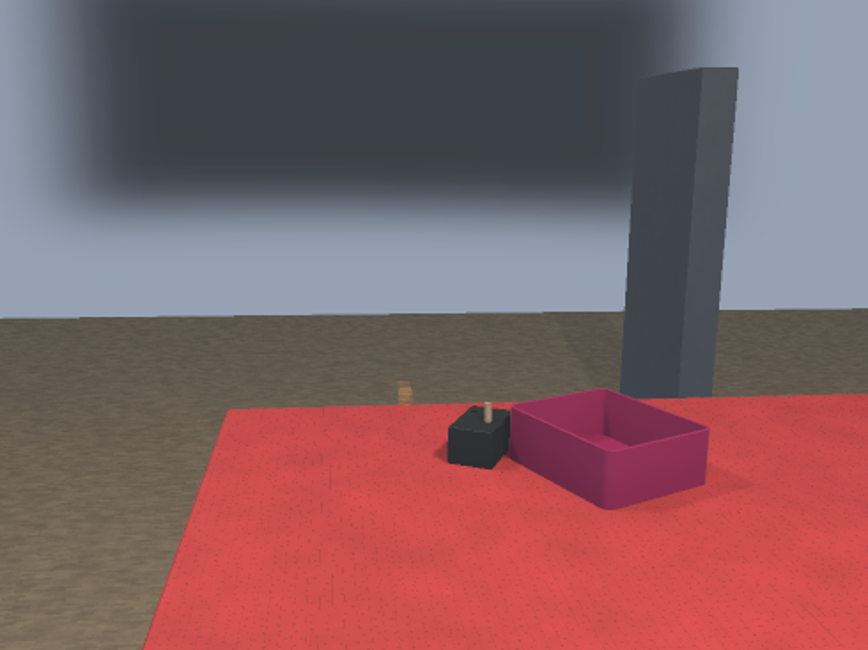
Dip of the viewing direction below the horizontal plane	13°
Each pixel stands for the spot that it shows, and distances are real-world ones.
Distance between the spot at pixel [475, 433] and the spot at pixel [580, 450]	4in
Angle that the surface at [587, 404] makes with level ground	90°
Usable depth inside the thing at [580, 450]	2in
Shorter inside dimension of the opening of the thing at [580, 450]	5in
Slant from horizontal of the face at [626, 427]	90°
